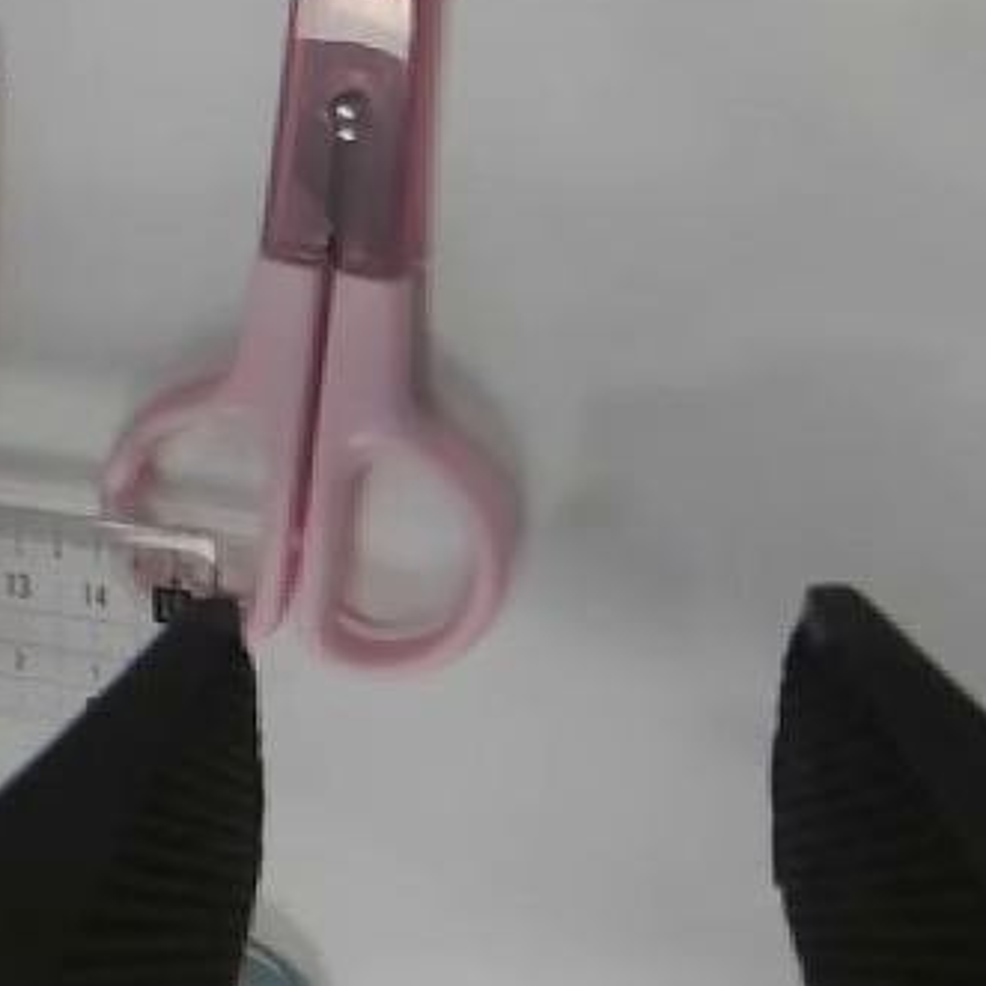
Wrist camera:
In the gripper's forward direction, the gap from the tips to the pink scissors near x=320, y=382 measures 6cm.
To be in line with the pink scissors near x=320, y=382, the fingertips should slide 2cm to the left.
